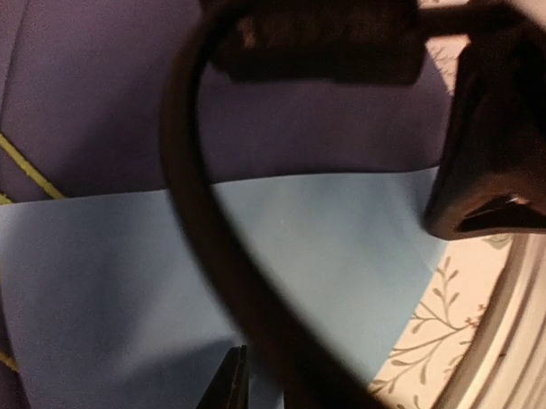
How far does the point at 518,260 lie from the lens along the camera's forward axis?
0.446ft

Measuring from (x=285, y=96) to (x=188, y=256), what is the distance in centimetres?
8.7

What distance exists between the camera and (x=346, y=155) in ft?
0.453

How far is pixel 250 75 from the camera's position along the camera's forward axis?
6.5 centimetres

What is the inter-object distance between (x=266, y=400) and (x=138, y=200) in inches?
3.68

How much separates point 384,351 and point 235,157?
11.1 cm

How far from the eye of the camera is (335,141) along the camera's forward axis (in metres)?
0.139

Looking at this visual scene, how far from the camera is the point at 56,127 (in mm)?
130

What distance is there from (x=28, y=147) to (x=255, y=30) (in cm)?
14.6

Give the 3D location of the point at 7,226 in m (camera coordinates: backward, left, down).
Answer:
(-0.098, 0.115, 0.010)

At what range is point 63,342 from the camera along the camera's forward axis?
0.289 feet

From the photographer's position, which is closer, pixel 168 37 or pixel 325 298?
pixel 325 298

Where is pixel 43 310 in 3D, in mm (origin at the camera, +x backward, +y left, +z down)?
(-90, 88, 41)

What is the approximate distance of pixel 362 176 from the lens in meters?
0.136

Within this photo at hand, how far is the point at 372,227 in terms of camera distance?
132 mm

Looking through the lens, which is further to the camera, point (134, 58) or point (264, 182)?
point (134, 58)

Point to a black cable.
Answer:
[196, 217]

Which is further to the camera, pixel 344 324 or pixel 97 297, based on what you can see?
pixel 344 324
